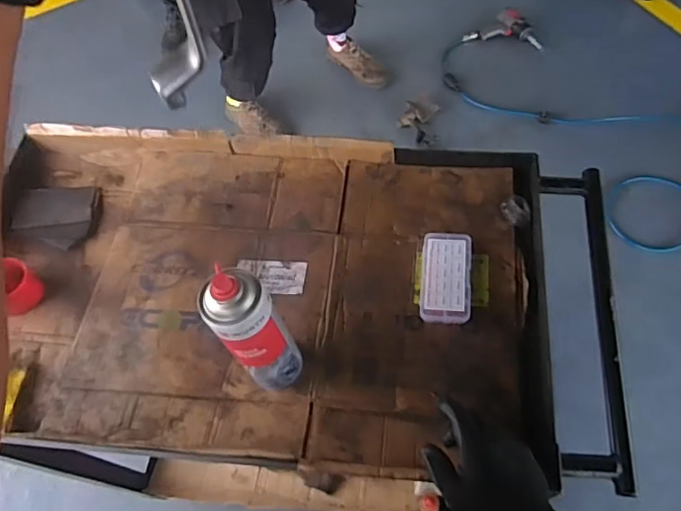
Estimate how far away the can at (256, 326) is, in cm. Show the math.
Edges: (211, 276), (297, 379)
Actual span: about 14.8 cm
Span in pixels = sqrt((297 - 211)^2 + (379 - 276)^2) = 134 px
Focal length: about 550 px
Depth = focal length * actual span / span in pixels = 550 * 14.8 / 134 = 60.7 cm
